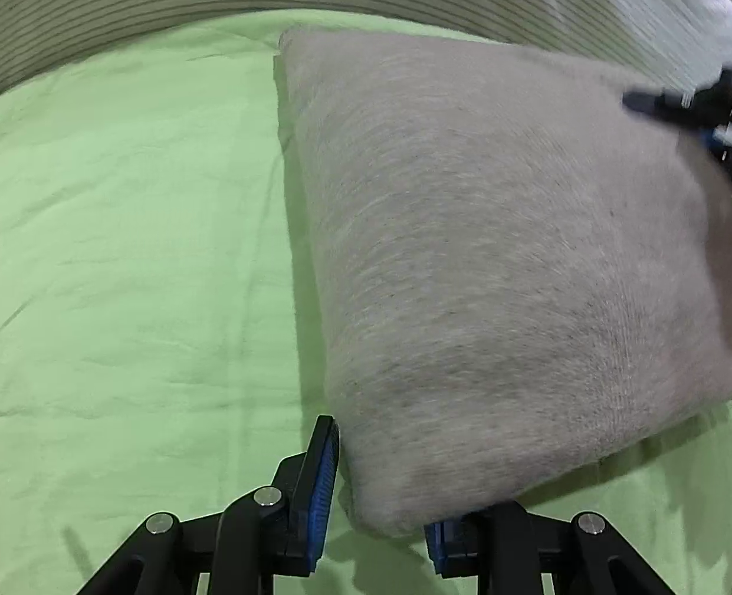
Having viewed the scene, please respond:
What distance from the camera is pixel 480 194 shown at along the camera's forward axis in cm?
10.2

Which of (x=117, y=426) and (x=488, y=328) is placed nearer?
(x=488, y=328)

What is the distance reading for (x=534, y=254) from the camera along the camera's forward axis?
0.089 meters

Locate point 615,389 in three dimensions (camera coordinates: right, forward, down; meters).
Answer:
(0.065, 0.076, 0.022)

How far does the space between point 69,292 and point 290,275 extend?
0.357ft

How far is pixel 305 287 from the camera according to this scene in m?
0.151

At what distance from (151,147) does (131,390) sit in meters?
0.144

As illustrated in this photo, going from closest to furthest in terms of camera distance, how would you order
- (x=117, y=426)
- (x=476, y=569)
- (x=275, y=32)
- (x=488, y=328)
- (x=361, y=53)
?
(x=476, y=569) < (x=488, y=328) < (x=117, y=426) < (x=361, y=53) < (x=275, y=32)

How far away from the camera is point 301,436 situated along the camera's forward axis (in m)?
0.118

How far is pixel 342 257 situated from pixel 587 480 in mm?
124

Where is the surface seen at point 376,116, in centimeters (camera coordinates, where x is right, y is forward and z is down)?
(0.3, 12.9, -7.0)

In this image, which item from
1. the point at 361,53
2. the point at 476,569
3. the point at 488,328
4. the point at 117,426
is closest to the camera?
the point at 476,569

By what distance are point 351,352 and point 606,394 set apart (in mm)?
69

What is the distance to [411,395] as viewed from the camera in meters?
0.082

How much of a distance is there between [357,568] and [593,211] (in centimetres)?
13.9

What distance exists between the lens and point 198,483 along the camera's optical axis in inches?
4.12

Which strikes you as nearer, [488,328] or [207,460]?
[488,328]

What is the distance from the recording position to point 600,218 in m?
0.099

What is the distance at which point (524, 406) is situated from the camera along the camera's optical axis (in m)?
0.075

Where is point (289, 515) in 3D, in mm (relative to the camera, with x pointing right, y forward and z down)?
(-17, 66, 46)

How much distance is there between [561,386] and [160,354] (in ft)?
0.453

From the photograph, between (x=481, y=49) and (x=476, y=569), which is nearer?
(x=476, y=569)

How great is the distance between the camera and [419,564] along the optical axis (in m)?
0.095
